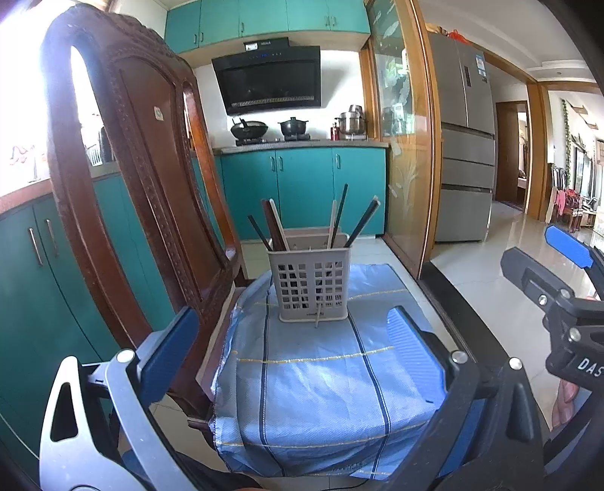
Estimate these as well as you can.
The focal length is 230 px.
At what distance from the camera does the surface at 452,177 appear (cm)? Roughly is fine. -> Approximately 143 centimetres.
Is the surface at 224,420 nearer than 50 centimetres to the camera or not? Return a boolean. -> True
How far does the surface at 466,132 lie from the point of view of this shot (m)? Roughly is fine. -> Approximately 1.27 metres.
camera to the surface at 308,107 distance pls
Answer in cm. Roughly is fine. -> Approximately 186 centimetres.
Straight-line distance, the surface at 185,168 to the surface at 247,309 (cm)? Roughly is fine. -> Approximately 30 centimetres.
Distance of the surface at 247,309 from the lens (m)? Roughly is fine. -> Approximately 0.47 metres.
